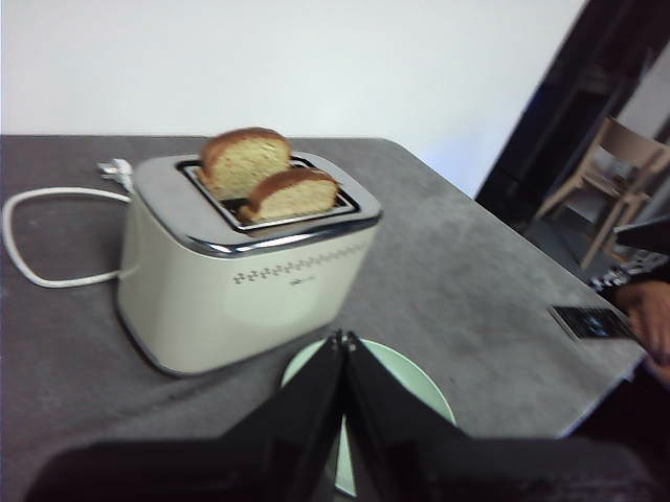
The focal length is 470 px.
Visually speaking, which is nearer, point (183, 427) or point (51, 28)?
point (183, 427)

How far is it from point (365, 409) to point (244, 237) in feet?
1.078

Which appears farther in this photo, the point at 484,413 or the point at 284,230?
the point at 484,413

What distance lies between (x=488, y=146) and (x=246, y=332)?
1.425 meters

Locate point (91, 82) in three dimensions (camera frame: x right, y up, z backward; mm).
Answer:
(-395, 267, -751)

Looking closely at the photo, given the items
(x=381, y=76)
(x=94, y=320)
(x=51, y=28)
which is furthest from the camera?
(x=381, y=76)

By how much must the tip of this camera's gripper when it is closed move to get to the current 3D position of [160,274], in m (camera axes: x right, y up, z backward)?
(-0.159, 0.007, -0.284)

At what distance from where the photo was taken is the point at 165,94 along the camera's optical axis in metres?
0.839

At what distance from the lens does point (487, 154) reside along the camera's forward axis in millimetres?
1713

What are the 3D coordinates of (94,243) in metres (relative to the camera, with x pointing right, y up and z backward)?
(-0.311, 0.010, -0.599)

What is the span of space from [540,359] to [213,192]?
0.544m

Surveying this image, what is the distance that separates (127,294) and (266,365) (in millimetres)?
165

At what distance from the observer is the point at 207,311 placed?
1.390ft

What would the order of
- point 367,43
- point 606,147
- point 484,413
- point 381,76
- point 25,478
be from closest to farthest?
point 25,478, point 484,413, point 367,43, point 381,76, point 606,147

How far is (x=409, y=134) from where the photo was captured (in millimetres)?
1347

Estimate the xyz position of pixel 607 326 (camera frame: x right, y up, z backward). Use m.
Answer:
(0.472, -0.135, -0.852)

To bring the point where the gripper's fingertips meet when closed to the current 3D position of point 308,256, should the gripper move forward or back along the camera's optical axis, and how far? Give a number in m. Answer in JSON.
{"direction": "forward", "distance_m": 0.326}

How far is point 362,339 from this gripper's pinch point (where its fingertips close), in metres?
0.496

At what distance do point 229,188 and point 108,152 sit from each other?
421 mm

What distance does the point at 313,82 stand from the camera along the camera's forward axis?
1017mm

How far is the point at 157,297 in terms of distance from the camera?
43.1cm

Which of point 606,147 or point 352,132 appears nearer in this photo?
point 352,132

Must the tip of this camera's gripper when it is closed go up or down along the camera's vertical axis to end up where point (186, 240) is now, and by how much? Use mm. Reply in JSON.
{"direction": "up", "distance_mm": 36}

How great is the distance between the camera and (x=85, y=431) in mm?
414

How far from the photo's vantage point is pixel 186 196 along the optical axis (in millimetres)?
423

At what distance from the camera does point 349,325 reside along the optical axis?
2.077 ft

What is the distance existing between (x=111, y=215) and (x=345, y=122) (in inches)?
26.08
